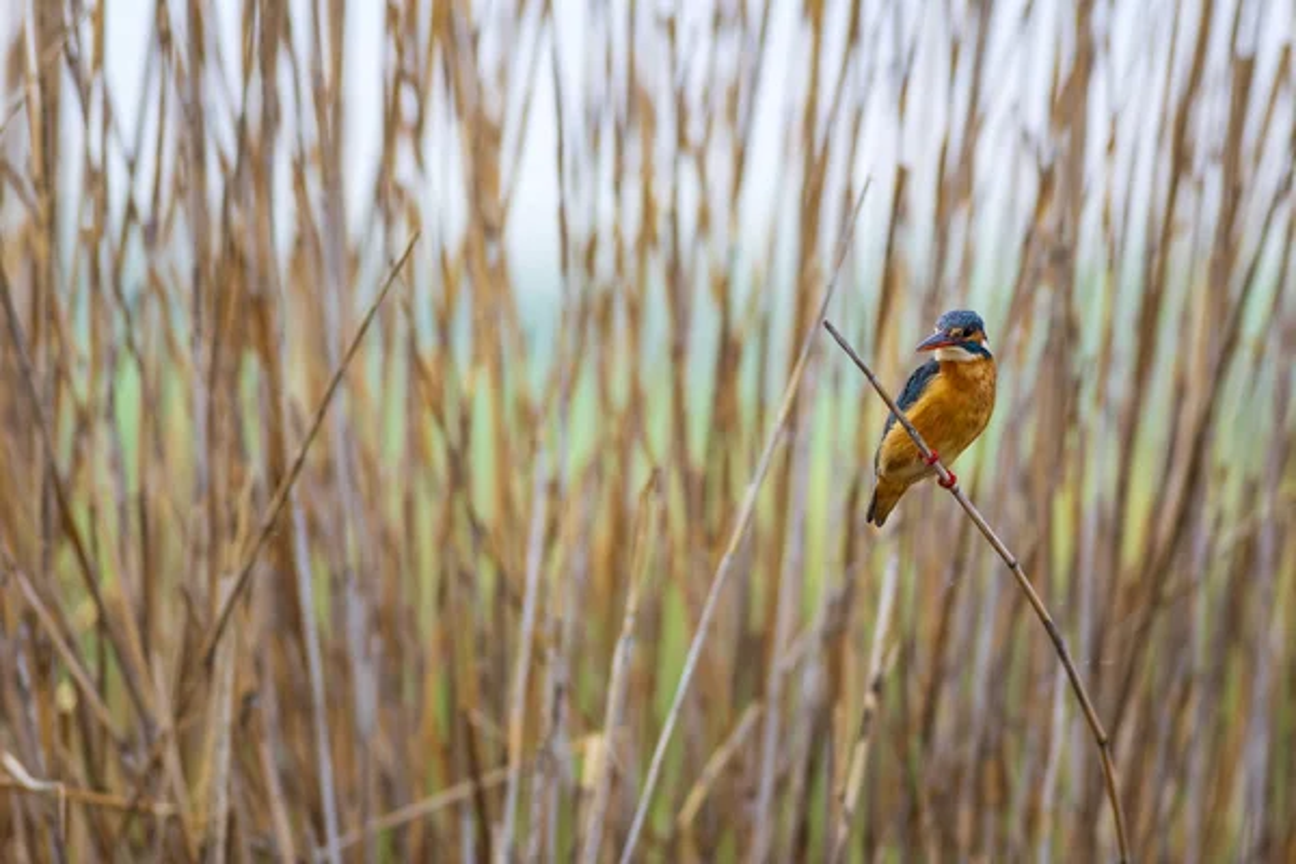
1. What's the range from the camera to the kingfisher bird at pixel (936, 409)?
The kingfisher bird at pixel (936, 409) sits about 4.2ft away.
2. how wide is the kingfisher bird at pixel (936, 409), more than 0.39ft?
No
